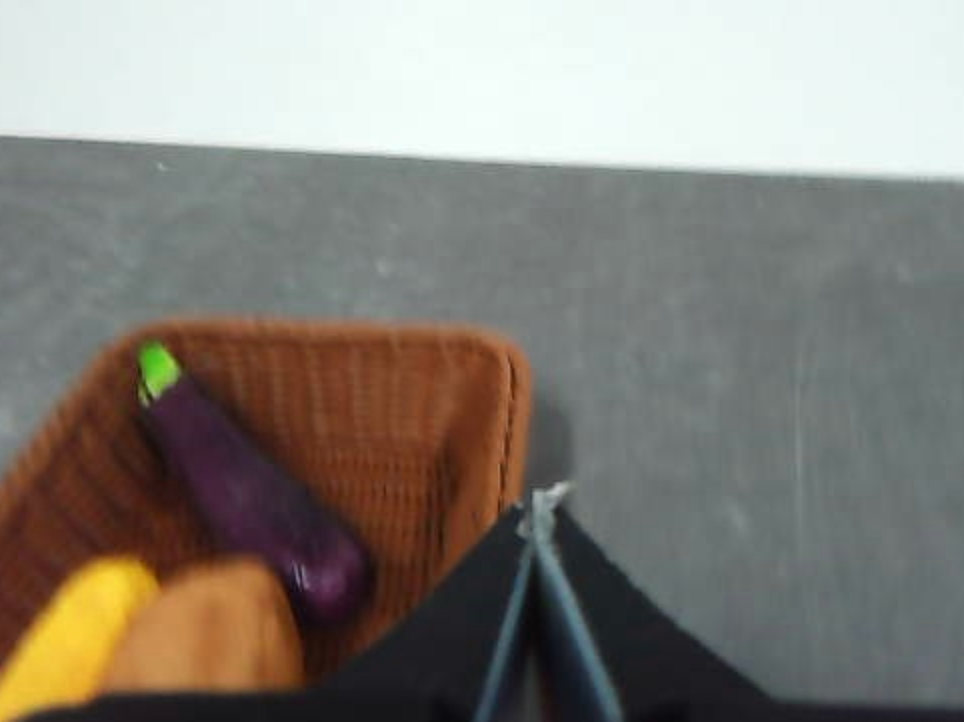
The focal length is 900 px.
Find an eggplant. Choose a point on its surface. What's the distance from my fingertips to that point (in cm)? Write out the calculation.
Where the fingertips would meet: pixel (545, 523), depth ≈ 13.4 cm
Eggplant: pixel (261, 513), depth ≈ 34.5 cm
Forward = object depth - fingertip depth = 34.5 - 13.4 = 21.1 cm
Right of the fingertips ≈ -10.9 cm
Down from the fingertips ≈ 3.7 cm
Straight-line distance = sqrt(forward^2 + right^2 + down^2) = sqrt(21.1^2 + (-10.9)^2 + 3.7^2) = 24.0 cm
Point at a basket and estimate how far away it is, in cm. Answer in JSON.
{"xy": [403, 421], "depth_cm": 43.7}
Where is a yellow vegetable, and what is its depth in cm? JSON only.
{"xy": [57, 663], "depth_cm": 28.8}
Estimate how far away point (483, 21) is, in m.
0.69
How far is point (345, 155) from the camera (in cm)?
75.3
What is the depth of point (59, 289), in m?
0.57
